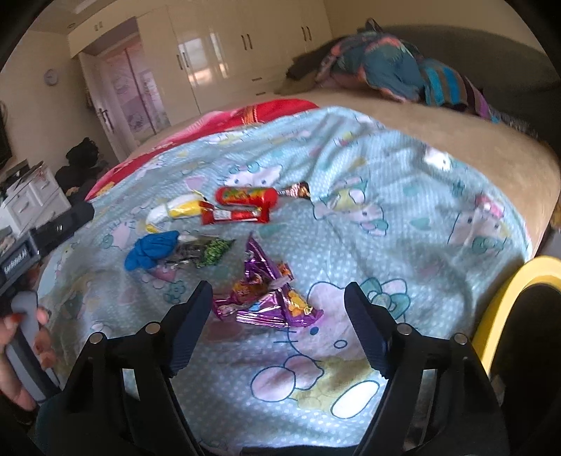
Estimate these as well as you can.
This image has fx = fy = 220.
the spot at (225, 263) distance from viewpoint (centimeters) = 21
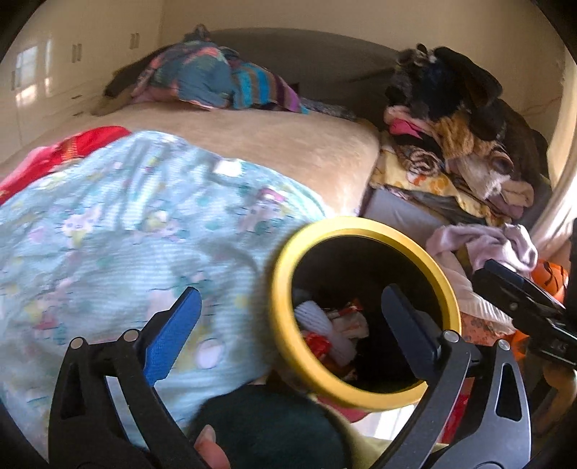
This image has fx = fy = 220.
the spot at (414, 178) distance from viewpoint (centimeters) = 85
